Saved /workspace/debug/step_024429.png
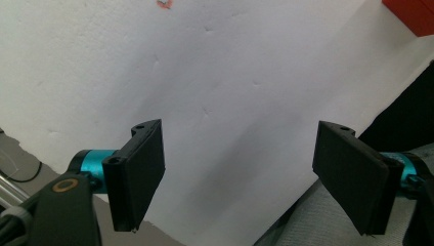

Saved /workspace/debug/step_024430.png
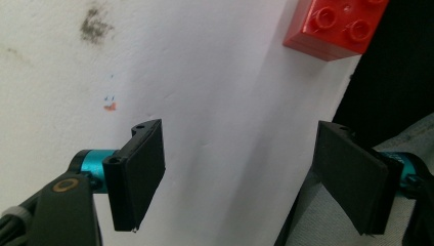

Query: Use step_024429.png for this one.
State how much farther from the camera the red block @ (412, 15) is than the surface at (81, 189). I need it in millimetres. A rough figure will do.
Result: 58 mm behind.
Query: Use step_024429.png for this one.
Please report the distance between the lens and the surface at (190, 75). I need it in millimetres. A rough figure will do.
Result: About 142 mm from the camera.
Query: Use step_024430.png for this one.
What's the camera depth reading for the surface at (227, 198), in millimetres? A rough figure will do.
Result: About 162 mm from the camera.
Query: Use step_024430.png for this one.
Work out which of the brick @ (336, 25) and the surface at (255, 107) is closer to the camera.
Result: The brick @ (336, 25) is in front.
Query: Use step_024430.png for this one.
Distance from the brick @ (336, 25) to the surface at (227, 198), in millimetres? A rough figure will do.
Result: That's roughly 126 mm.
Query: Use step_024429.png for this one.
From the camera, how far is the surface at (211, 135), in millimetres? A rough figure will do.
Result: Roughly 148 mm from the viewpoint.
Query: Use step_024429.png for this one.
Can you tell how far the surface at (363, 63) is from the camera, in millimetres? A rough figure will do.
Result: Approximately 134 mm.
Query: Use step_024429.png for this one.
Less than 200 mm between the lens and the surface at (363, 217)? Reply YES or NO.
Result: YES.
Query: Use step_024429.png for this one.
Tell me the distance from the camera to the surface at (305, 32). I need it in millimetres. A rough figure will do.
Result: Roughly 133 mm.
